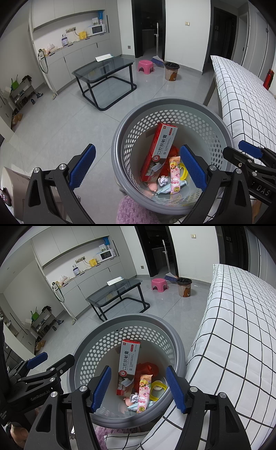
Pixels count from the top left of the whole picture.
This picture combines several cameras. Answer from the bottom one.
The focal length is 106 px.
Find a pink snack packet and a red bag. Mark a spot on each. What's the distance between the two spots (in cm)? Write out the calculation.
Pink snack packet: pixel (144, 393), depth ≈ 30.5 cm
Red bag: pixel (148, 367), depth ≈ 35.1 cm
Offset in the image plane ≈ 7.6 cm
Depth offset = 35.1 - 30.5 = 4.6 cm
Straight-line distance = √(offset in the image plane² + depth offset²) = √(7.6² + 4.6²) = 8.9 cm
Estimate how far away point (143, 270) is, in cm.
237.9
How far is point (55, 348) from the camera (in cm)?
165.6
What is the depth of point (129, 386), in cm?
33.9
